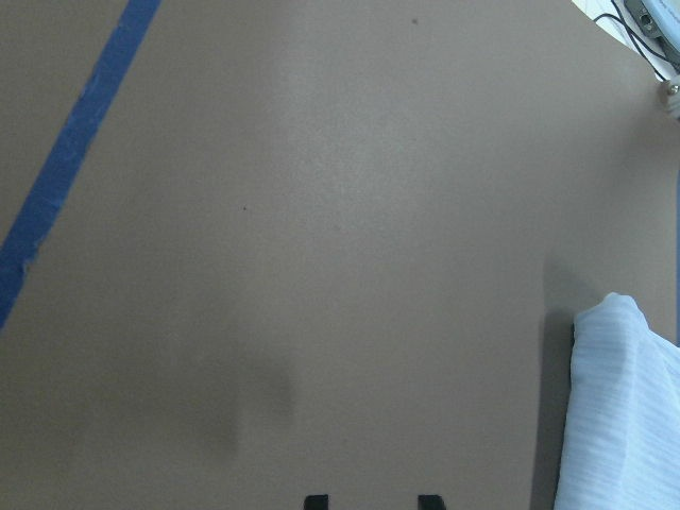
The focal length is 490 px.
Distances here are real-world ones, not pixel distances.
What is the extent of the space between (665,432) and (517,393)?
0.106 m

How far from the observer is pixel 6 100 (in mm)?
163

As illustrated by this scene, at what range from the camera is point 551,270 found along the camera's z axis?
29.6 centimetres

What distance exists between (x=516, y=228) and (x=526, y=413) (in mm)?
103

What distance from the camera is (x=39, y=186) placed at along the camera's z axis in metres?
0.164

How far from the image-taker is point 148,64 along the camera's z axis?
19.1cm

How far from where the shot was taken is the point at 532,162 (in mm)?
306

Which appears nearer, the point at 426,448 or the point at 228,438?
the point at 228,438

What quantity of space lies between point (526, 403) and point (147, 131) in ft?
0.743

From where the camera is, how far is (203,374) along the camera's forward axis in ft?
0.590

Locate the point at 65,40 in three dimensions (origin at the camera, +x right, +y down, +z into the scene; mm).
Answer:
(-99, -78, 176)

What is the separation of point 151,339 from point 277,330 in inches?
1.89

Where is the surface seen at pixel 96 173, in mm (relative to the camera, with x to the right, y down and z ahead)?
(-86, -30, 173)

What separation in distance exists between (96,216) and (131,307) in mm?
34

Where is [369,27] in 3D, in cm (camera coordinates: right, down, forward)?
(1.5, -11.9, 25.5)

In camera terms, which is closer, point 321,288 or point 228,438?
point 228,438

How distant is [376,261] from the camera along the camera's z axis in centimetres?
23.0

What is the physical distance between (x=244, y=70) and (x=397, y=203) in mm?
93

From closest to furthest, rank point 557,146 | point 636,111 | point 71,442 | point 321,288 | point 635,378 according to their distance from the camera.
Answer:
point 71,442 < point 321,288 < point 635,378 < point 557,146 < point 636,111

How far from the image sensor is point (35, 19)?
0.565ft

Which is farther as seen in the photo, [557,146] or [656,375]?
[557,146]

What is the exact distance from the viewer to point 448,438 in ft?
0.762

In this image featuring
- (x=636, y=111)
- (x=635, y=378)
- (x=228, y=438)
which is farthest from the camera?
(x=636, y=111)
